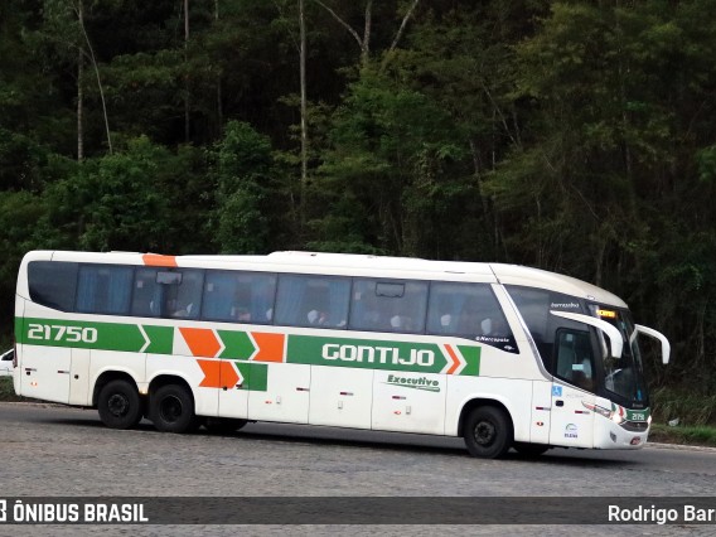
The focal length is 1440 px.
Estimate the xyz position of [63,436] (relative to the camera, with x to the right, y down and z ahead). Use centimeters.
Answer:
(-481, 275, 2362)

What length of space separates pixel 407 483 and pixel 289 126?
33141 millimetres

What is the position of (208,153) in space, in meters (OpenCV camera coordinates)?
(-5.10, -3.94, 49.32)

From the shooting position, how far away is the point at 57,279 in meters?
27.1

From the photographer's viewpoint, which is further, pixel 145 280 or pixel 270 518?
pixel 145 280

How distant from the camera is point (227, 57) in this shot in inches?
2160

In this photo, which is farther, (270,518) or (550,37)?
(550,37)

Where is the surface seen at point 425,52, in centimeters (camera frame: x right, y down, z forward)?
(215, -689, 4600)

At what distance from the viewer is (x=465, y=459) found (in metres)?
22.7

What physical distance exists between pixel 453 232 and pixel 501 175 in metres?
4.82

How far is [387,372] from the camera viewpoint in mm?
23937

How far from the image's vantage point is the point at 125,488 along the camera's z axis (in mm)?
16473

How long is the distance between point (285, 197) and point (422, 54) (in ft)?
21.7

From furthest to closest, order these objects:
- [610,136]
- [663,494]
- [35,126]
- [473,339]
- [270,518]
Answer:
1. [35,126]
2. [610,136]
3. [473,339]
4. [663,494]
5. [270,518]

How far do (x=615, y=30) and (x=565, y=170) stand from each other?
4037 millimetres

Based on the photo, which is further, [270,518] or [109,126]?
[109,126]

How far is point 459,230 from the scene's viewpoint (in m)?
44.5

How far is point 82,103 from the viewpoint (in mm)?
57175

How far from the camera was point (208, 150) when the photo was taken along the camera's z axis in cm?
5148

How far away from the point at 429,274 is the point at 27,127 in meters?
36.0

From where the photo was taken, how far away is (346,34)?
51595 mm

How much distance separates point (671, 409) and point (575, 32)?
10220mm

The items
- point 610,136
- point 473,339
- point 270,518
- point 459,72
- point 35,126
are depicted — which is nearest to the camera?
point 270,518
